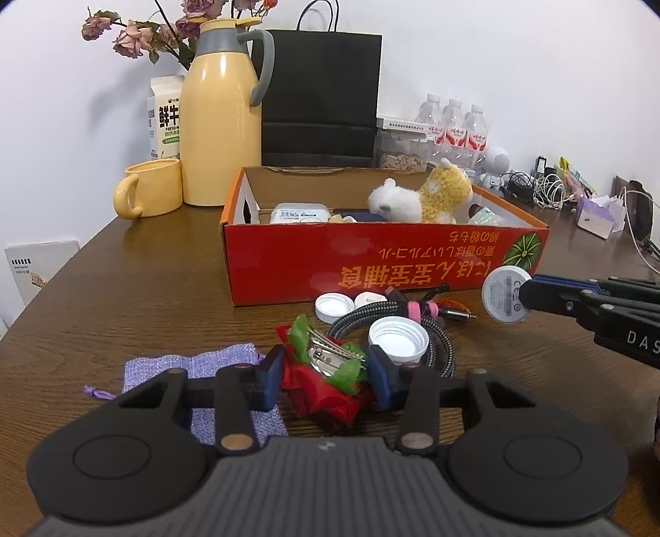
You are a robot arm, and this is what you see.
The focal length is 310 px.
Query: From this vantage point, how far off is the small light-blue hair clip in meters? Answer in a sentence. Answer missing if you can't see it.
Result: missing
Query: Find the red cloth flower clip and give the pixel. Answer missing if you can't see it.
Result: (326, 388)
